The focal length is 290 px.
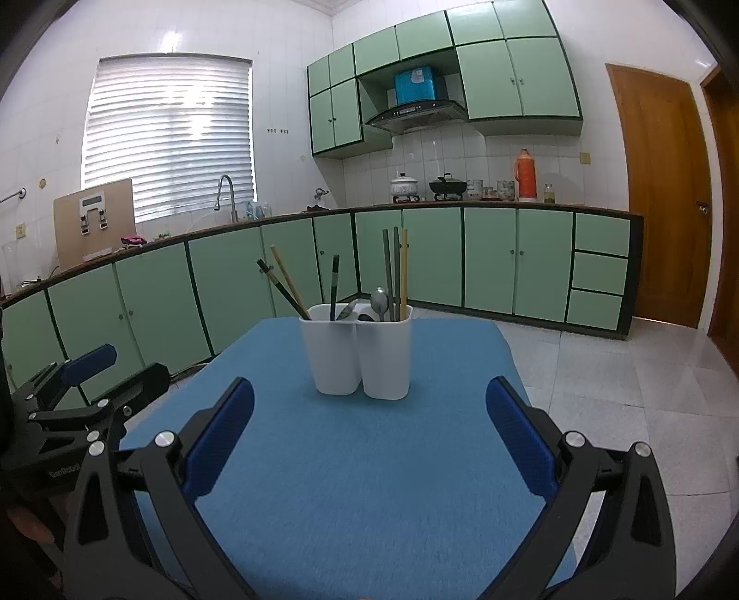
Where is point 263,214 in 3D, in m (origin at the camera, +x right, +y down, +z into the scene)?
(-0.877, -0.716, 2.127)

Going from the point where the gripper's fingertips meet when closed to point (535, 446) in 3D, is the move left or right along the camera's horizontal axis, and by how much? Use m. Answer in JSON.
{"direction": "right", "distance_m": 0.050}

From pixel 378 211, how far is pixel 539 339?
1.463 metres

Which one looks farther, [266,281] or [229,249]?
[266,281]

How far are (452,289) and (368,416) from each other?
1.696m

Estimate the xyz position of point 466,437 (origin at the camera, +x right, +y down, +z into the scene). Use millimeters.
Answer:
(113, 160, 295)

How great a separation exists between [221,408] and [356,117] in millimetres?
2501

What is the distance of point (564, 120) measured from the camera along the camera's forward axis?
3.788 ft

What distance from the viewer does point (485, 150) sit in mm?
1897

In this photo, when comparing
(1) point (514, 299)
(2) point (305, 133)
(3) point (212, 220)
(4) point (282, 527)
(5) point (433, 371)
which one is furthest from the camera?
(2) point (305, 133)

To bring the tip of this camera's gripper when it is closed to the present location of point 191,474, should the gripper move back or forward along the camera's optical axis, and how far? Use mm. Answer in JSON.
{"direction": "back", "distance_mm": 71}

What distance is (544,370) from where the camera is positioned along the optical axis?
1.171m

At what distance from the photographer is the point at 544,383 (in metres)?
1.086

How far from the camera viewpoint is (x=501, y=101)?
1.331 m

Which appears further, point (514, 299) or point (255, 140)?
point (255, 140)

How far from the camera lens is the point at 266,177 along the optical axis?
212.4 centimetres

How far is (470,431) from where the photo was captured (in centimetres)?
30.3

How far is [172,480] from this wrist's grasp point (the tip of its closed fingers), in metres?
0.097

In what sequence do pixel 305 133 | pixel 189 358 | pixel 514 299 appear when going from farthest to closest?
pixel 305 133 > pixel 514 299 > pixel 189 358

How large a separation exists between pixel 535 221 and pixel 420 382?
147.2cm

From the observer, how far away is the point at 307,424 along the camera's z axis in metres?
0.340

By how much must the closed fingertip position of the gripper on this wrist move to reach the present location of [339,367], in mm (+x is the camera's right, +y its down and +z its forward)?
(-44, 53, 256)

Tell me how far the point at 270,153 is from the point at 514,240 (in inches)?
80.38

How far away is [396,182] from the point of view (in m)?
2.124

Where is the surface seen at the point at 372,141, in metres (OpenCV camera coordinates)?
(0.014, -1.383, 2.150)

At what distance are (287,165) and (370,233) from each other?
101.2cm

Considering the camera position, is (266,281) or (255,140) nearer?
(266,281)
